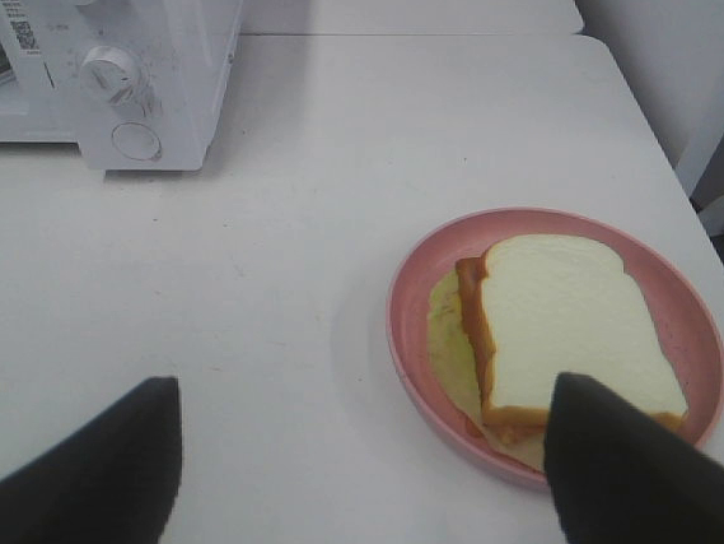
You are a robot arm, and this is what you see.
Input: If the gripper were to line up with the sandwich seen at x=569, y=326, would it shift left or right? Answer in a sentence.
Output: In the photo, the sandwich seen at x=569, y=326 is found to the right of the gripper.
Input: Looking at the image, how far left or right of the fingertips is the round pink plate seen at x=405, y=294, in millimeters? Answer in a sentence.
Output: Relative to the jaws, the side-to-side position of the round pink plate seen at x=405, y=294 is 33 mm right.
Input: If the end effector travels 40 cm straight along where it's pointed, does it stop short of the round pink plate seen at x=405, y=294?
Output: no
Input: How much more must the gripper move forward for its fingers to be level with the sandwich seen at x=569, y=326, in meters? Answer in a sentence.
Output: The gripper's remaining advance to be level with the sandwich seen at x=569, y=326 is 0.226 m.
